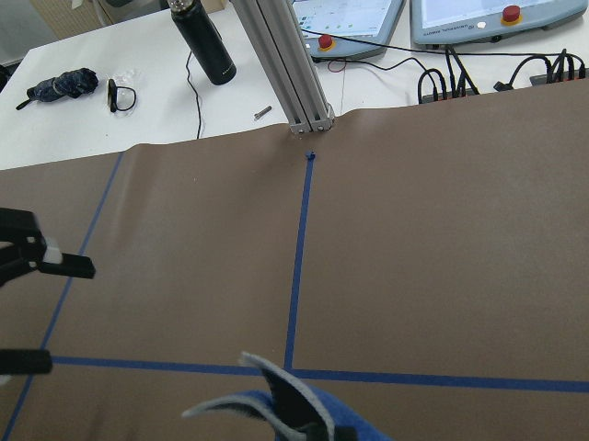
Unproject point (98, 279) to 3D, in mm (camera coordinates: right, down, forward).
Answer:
(-315, 97, 678)

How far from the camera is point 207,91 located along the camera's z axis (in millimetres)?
1027

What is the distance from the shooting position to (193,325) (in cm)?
57.5

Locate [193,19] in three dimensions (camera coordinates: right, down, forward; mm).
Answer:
(-214, -421, 896)

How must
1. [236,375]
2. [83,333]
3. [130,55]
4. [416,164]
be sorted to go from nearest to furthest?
[236,375]
[416,164]
[83,333]
[130,55]

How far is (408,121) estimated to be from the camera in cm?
63.5

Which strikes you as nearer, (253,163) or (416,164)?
(416,164)

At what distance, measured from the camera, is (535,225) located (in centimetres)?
49.2

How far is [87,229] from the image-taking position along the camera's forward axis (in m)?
0.750

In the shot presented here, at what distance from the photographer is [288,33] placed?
532 millimetres

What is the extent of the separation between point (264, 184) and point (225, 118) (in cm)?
34.9

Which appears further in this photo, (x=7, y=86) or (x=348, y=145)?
(x=7, y=86)

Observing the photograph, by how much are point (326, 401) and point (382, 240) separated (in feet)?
1.225

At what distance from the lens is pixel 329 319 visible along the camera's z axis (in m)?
0.516

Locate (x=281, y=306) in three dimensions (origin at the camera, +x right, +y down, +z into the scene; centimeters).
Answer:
(-1.9, 11.2, 54.7)

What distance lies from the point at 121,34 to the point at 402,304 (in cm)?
127.8

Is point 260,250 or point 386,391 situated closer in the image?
point 386,391

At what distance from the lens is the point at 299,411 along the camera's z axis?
189 mm

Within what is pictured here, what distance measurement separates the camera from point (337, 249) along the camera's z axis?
0.563 metres

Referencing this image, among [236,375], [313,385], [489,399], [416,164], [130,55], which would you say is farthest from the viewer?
[130,55]

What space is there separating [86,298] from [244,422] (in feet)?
1.119

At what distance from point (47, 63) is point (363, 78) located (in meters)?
1.127

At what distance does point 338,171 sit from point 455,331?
0.279 meters
